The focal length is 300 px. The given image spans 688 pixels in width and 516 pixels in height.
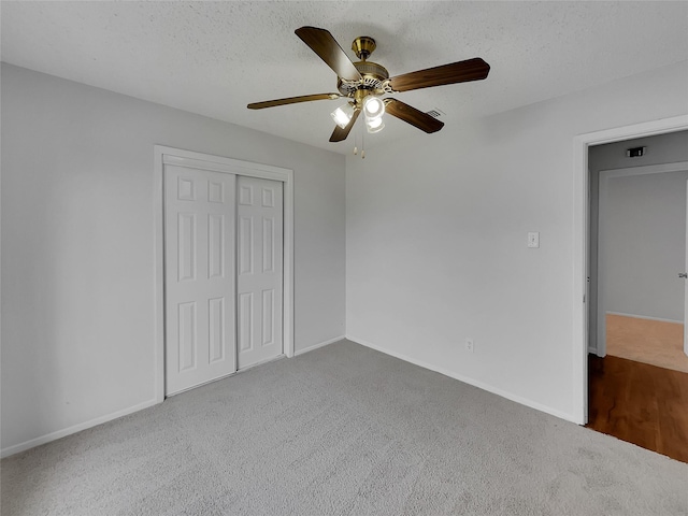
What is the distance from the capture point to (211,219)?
275cm

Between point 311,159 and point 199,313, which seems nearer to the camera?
point 199,313

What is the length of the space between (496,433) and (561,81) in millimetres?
2448

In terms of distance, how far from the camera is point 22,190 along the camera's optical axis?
1.88 m

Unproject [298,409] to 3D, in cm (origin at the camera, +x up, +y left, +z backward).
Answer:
(-119, 36, -237)

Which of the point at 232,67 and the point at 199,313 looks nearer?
the point at 232,67

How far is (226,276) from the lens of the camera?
9.45 feet

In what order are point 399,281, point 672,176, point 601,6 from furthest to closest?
point 672,176, point 399,281, point 601,6

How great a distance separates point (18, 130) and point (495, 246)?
349 centimetres

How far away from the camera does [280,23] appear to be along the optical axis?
150 cm

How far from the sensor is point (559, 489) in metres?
1.60

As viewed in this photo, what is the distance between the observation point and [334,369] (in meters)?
3.07

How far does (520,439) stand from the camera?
6.58ft

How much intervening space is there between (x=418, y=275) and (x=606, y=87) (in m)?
2.02

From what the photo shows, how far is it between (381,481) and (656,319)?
562cm

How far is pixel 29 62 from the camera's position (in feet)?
5.99

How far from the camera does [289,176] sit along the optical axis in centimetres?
328

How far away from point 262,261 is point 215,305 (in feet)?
2.13

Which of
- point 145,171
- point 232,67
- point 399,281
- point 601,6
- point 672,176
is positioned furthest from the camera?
point 672,176

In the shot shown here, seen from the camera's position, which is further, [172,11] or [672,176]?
[672,176]

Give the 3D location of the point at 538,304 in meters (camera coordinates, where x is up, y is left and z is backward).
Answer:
(-0.37, -1.55, -2.39)

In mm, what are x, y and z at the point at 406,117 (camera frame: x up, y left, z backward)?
(835, -374, -1781)

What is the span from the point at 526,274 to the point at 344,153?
248 centimetres
